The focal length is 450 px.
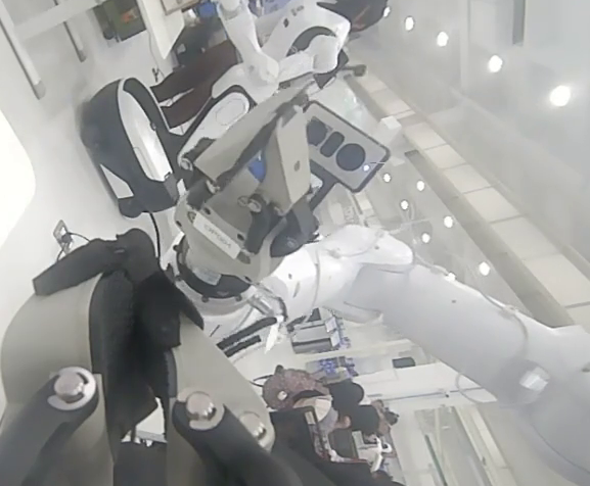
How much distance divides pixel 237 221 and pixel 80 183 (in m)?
2.068

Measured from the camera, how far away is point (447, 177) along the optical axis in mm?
6335

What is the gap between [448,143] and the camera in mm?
6672

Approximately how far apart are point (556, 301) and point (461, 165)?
6.257ft

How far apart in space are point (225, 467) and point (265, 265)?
199 millimetres

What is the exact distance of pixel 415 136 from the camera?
6.667 m

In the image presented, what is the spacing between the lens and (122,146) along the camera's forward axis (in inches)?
83.40

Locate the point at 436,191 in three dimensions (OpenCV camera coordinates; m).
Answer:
(1.517, -0.561, 6.400)

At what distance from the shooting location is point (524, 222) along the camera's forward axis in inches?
232.54

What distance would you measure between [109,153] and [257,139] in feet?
7.114

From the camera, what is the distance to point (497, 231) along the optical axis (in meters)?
5.852

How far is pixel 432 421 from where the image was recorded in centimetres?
521.8

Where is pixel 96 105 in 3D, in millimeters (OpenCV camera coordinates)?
(-1000, -700, 2189)

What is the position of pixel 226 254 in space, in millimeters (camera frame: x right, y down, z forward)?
(-42, 8, 272)

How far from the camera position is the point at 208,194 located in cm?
25.1

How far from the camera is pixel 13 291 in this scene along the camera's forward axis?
1347 millimetres
